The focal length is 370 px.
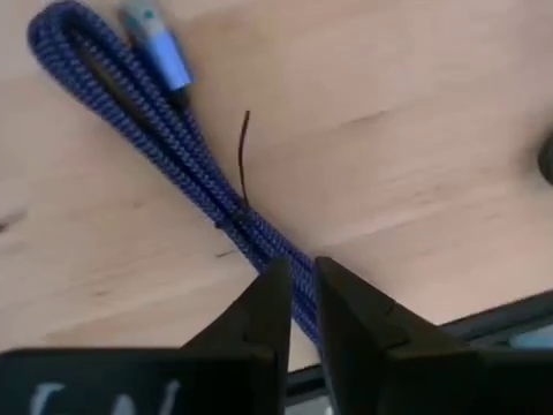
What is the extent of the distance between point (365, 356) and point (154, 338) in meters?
0.12

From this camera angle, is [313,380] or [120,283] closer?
[120,283]

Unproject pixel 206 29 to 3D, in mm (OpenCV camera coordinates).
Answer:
(-22, -56, 116)

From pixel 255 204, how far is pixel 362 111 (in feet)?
0.17

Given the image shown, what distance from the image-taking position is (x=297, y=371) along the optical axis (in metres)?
0.18

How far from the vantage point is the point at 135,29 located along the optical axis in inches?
4.41

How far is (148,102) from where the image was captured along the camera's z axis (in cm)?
11.8

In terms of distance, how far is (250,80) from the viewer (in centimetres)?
12.5

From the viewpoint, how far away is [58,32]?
108 mm

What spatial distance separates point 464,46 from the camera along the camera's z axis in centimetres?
13.2

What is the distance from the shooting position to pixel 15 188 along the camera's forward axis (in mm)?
130

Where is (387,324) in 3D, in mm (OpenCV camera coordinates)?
(20, 21, 66)

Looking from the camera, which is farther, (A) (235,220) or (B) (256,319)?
(A) (235,220)

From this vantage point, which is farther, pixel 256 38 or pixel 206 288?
pixel 206 288

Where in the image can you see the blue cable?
[165, 150]

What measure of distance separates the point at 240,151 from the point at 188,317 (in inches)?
3.08

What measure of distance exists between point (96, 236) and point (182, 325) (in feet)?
0.18

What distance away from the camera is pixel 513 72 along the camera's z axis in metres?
0.14
